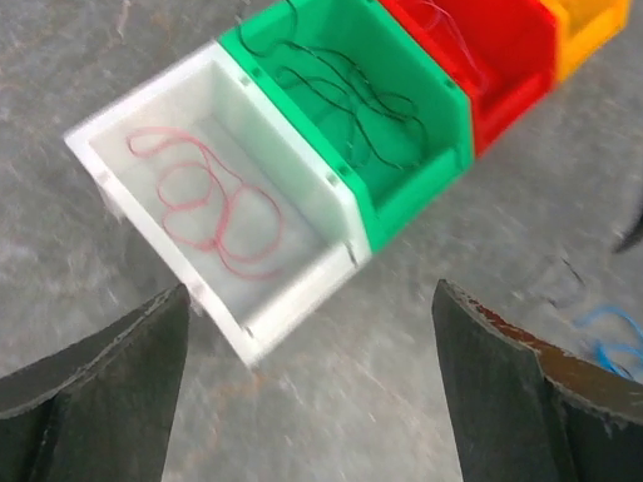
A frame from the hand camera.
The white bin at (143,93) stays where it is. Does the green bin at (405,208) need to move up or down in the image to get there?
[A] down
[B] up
B
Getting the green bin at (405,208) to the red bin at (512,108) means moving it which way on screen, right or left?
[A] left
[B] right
B
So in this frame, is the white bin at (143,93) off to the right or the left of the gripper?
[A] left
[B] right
A
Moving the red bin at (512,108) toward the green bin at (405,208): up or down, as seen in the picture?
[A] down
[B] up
A
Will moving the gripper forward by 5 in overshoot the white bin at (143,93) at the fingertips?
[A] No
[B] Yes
A
